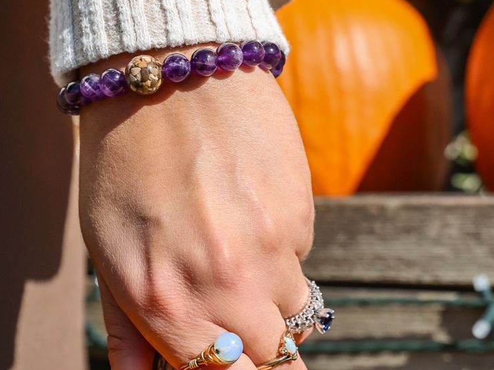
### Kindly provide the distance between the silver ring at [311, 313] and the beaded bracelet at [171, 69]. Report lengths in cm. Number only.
9.4

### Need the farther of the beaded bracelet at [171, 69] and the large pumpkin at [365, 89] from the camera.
large pumpkin

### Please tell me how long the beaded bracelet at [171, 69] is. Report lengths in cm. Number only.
7.3

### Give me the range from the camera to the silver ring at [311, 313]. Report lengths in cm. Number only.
37.3

